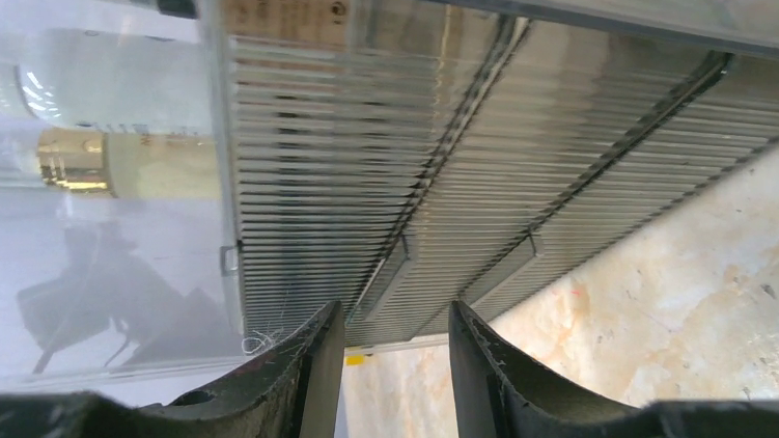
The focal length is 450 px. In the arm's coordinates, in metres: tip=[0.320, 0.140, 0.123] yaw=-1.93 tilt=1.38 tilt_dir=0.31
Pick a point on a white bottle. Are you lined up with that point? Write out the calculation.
White bottle: at (89, 80)
Going straight down, the gripper lands at: (653, 299)
Gap right in the image ≈ -0.082 m
Gap up in the image ≈ 0.092 m
Image right, in the arm's axes = (cos(yaw), sin(yaw)) = (cos(-1.93), sin(-1.93)) = (-0.352, -0.936)
Image up, in the arm's axes = (-sin(yaw), cos(yaw)) = (0.936, -0.352)
Move = gap right × image right + gap up × image up = -0.082 × (-0.352, -0.936) + 0.092 × (0.936, -0.352) = (0.115, 0.044) m
Goal = tip + move = (0.320, 0.140) + (0.115, 0.044) = (0.435, 0.184) m
Length of the move = √(0.115² + 0.044²) = 0.123 m
Lined up (within 0.02 m)? 0.123 ≥ 0.02, so no
